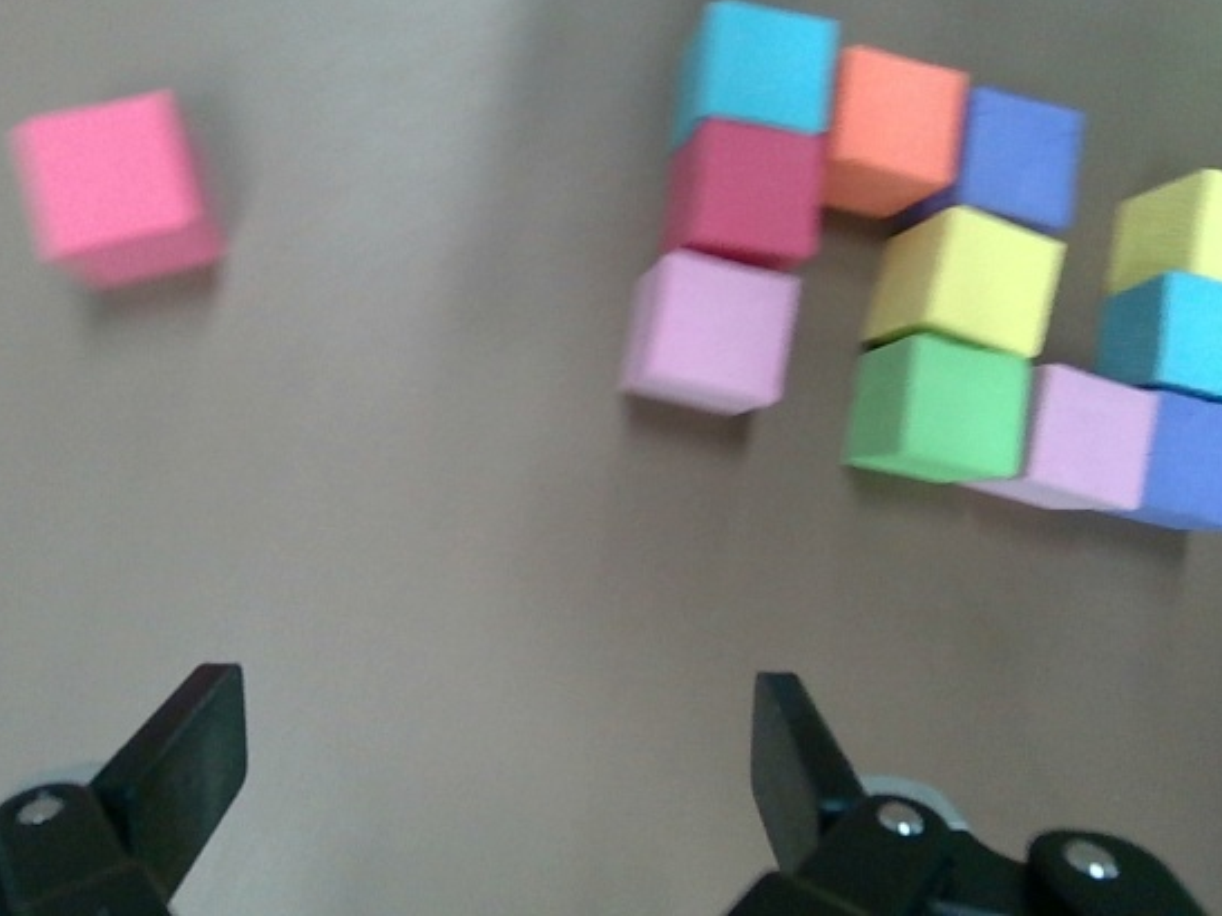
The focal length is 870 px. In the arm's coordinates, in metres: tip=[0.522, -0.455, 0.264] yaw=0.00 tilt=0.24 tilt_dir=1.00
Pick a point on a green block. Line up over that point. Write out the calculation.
Green block: pixel (939, 403)
Where the gripper would land: (466, 579)
Offset right in the picture: about 0.224 m
Offset up in the picture: about 0.080 m
Picture right, in the arm's axes = (cos(yaw), sin(yaw)) = (cos(0.00), sin(0.00)) = (1.000, 0.000)
Picture up, in the arm's axes = (-sin(yaw), cos(yaw)) = (0.000, 1.000)
Move = offset right * picture right + offset up * picture up = 0.224 * (1.000, 0.000) + 0.080 * (0.000, 1.000) = (0.224, 0.080) m
Target = tip + move = (0.522, -0.455) + (0.224, 0.080) = (0.746, -0.375) m
Distance to move = sqrt(0.224^2 + 0.080^2) = 0.238 m
Lined up before the move (within 0.02 m)? 0.238 >= 0.02, so no
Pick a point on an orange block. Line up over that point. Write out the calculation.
Orange block: pixel (899, 110)
Where the gripper would land: (466, 579)
Offset right in the picture: about 0.212 m
Offset up in the picture: about 0.225 m
Picture right, in the arm's axes = (cos(yaw), sin(yaw)) = (cos(0.00), sin(0.00)) = (1.000, 0.000)
Picture up, in the arm's axes = (-sin(yaw), cos(yaw)) = (0.000, 1.000)
Move = offset right * picture right + offset up * picture up = 0.212 * (1.000, 0.000) + 0.225 * (0.000, 1.000) = (0.212, 0.225) m
Target = tip + move = (0.522, -0.455) + (0.212, 0.225) = (0.734, -0.230) m
Distance to move = sqrt(0.212^2 + 0.225^2) = 0.309 m
Lined up before the move (within 0.02 m)? 0.309 >= 0.02, so no
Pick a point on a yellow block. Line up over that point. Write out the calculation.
Yellow block: pixel (975, 278)
Where the gripper would land: (466, 579)
Offset right in the picture: about 0.244 m
Offset up in the picture: about 0.141 m
Picture right, in the arm's axes = (cos(yaw), sin(yaw)) = (cos(0.00), sin(0.00)) = (1.000, 0.000)
Picture up, in the arm's axes = (-sin(yaw), cos(yaw)) = (0.000, 1.000)
Move = offset right * picture right + offset up * picture up = 0.244 * (1.000, 0.000) + 0.141 * (0.000, 1.000) = (0.244, 0.141) m
Target = tip + move = (0.522, -0.455) + (0.244, 0.141) = (0.766, -0.314) m
Distance to move = sqrt(0.244^2 + 0.141^2) = 0.282 m
Lined up before the move (within 0.02 m)? 0.282 >= 0.02, so no
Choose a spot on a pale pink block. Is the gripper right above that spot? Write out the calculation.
Pale pink block: pixel (119, 213)
Where the gripper would land: (466, 579)
Offset right in the picture: about -0.149 m
Offset up in the picture: about 0.164 m
Picture right, in the arm's axes = (cos(yaw), sin(yaw)) = (cos(0.00), sin(0.00)) = (1.000, 0.000)
Picture up, in the arm's axes = (-sin(yaw), cos(yaw)) = (0.000, 1.000)
Move = offset right * picture right + offset up * picture up = -0.149 * (1.000, 0.000) + 0.164 * (0.000, 1.000) = (-0.149, 0.164) m
Target = tip + move = (0.522, -0.455) + (-0.149, 0.164) = (0.373, -0.291) m
Distance to move = sqrt((-0.149)^2 + 0.164^2) = 0.222 m
Lined up (within 0.02 m)? 0.222 >= 0.02, so no
